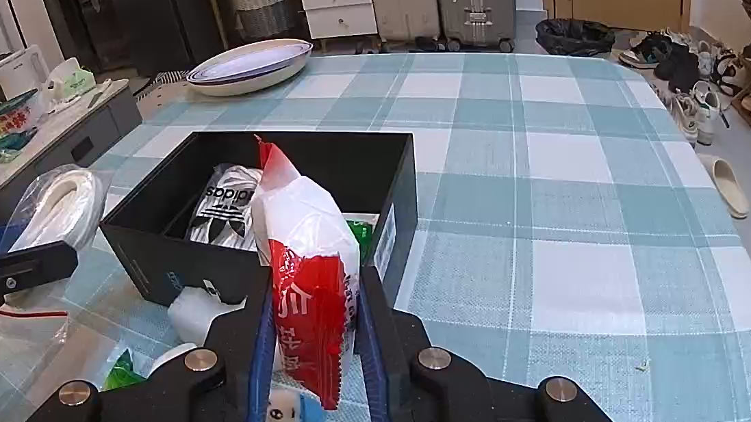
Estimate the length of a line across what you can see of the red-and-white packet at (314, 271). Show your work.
Actual size ≈ 2.3 cm
Edge pixels: (273, 280), (359, 262)
Apparent size = √((359 − 273)² + (280 − 262)²) = 88 px
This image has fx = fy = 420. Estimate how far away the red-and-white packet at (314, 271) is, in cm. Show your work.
Distance = focal length × actual size ÷ apparent size = 420 × 2.3 ÷ 88 = 11.0 cm
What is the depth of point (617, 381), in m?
0.18
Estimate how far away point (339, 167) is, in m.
0.33
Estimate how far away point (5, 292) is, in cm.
14.6
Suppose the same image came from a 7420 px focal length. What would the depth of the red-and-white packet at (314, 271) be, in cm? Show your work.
Distance = focal length × actual size ÷ apparent size = 7420 × 2.3 ÷ 88 = 193.9 cm
